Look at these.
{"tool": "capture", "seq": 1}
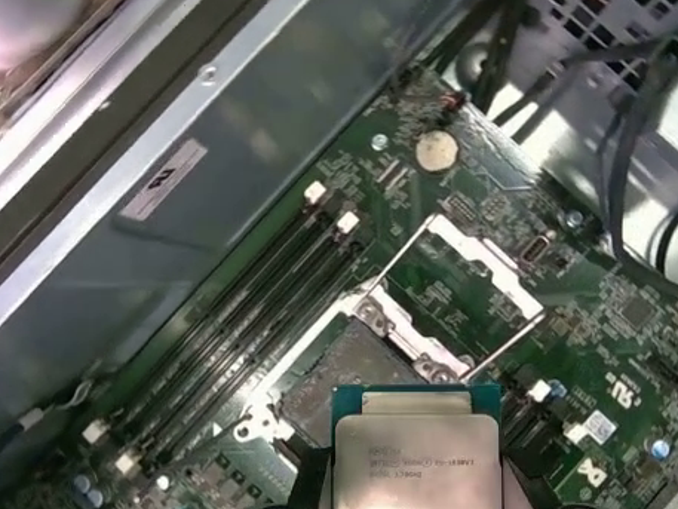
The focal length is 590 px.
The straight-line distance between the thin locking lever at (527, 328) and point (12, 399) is 213 millimetres.
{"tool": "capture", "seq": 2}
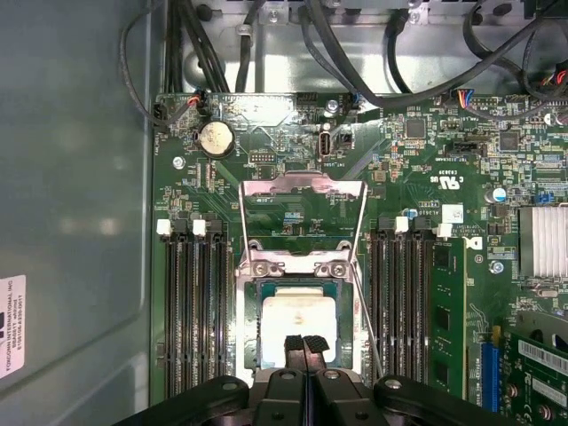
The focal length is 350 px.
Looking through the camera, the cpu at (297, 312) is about 206 millimetres away.
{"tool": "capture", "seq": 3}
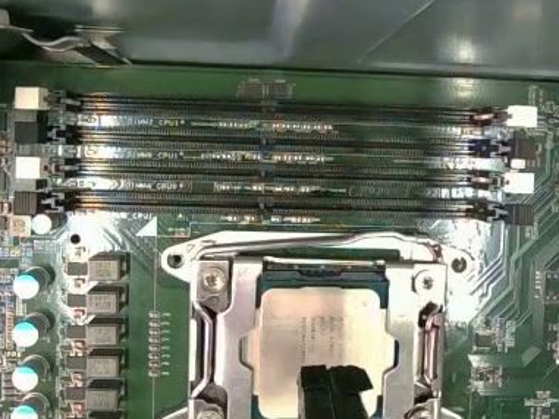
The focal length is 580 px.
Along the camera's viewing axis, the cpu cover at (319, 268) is 190 millimetres out.
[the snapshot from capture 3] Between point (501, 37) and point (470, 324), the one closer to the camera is point (501, 37).
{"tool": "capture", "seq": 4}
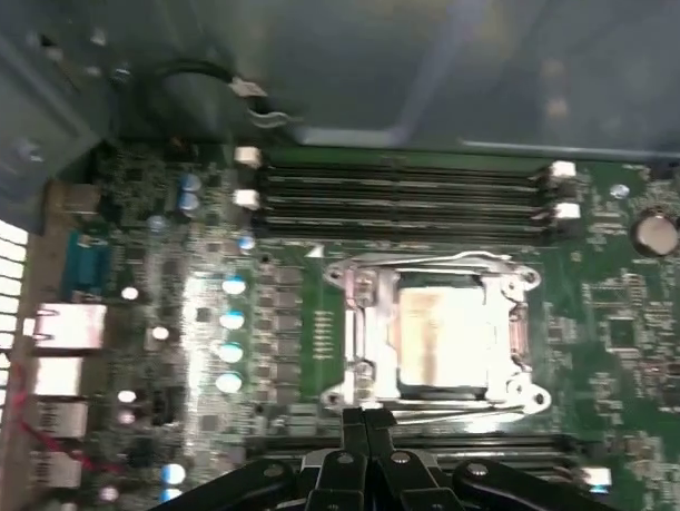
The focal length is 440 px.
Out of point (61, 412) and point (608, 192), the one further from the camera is point (608, 192).
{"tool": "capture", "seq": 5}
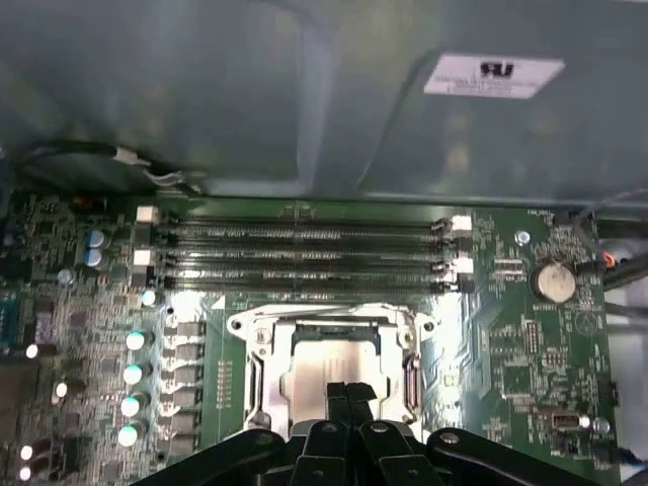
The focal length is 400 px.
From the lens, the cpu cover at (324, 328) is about 192 millimetres away.
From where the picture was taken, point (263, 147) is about 154 millimetres away.
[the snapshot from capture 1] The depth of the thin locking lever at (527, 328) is 269 millimetres.
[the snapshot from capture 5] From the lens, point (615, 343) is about 221 millimetres away.
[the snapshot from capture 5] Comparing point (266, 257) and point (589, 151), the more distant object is point (266, 257).
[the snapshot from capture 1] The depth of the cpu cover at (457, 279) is 279 millimetres.
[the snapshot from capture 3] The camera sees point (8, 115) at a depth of 184 millimetres.
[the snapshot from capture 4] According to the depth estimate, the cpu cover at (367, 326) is 197 millimetres from the camera.
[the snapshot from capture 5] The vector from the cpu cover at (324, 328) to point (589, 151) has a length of 130 millimetres.
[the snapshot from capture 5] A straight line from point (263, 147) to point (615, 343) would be 218 millimetres long.
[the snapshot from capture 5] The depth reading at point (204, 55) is 100 millimetres.
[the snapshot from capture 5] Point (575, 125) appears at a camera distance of 126 millimetres.
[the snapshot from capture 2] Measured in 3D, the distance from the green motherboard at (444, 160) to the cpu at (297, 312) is 129 millimetres.
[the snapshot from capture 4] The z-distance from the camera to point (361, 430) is 138 millimetres.
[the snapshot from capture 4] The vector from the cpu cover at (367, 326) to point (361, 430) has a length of 64 millimetres.
